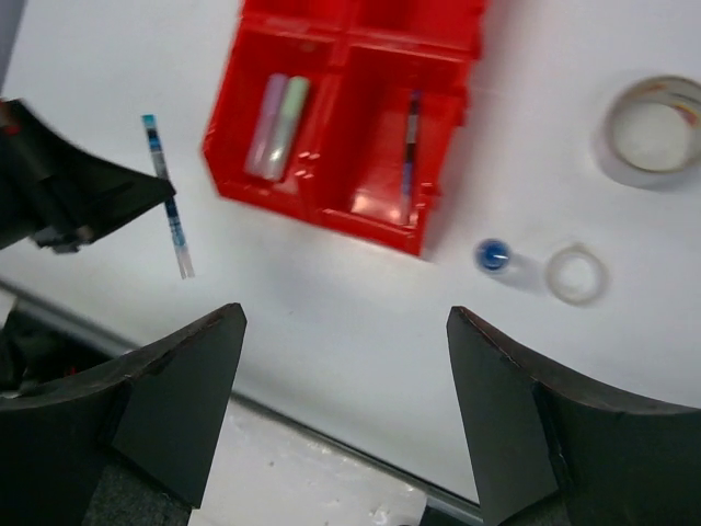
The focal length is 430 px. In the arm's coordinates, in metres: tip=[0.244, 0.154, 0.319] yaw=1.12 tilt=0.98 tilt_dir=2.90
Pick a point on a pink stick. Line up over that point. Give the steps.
Pink stick: at (266, 140)
Spot straight below the gripper: (445, 301)
Error right in the picture ≈ -0.196 m
Error up in the picture ≈ 0.180 m
Picture right, in the arm's axes = (cos(yaw), sin(yaw)) = (cos(1.12), sin(1.12)) = (0.436, 0.900)
Picture up, in the arm's axes = (-sin(yaw), cos(yaw)) = (-0.900, 0.436)
Move = error right · picture right + error up · picture up = -0.196 · (0.436, 0.900) + 0.180 · (-0.900, 0.436) = (-0.247, -0.098) m
Target = tip + move = (0.244, 0.154) + (-0.247, -0.098) = (-0.003, 0.056) m
Distance to move = √((-0.247)² + (-0.098)²) = 0.266 m
Lined up to begin with (within 0.02 m)? 0.266 ≥ 0.02, so no
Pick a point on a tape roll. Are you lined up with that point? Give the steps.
Tape roll: at (655, 123)
Spot straight below the gripper: (445, 301)
Error right in the picture ≈ 0.192 m
Error up in the picture ≈ 0.164 m
Picture right, in the arm's axes = (cos(yaw), sin(yaw)) = (cos(1.12), sin(1.12)) = (0.436, 0.900)
Picture up, in the arm's axes = (-sin(yaw), cos(yaw)) = (-0.900, 0.436)
Move = error right · picture right + error up · picture up = 0.192 · (0.436, 0.900) + 0.164 · (-0.900, 0.436) = (-0.064, 0.244) m
Target = tip + move = (0.244, 0.154) + (-0.064, 0.244) = (0.180, 0.398) m
Distance to move = √((-0.064)² + 0.244²) = 0.252 m
Lined up (within 0.02 m)? 0.252 ≥ 0.02, so no
